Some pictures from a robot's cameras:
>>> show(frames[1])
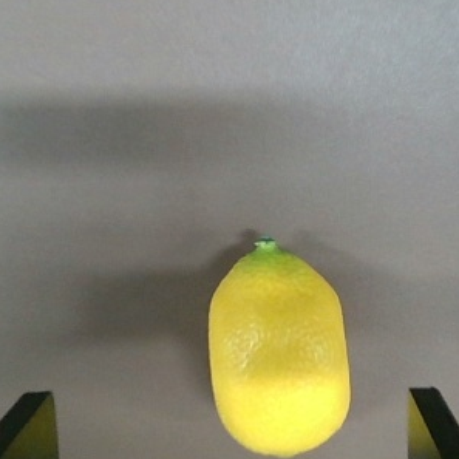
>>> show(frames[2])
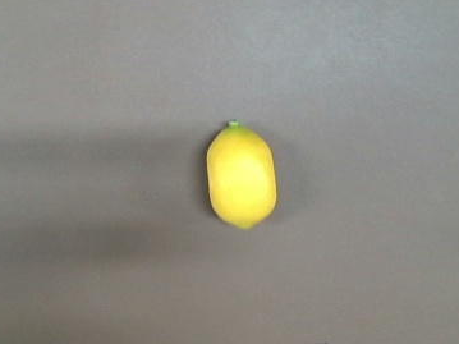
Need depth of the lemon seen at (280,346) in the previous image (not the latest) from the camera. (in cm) 21.7 centimeters
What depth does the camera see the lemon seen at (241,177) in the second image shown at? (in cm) 39.8 centimeters
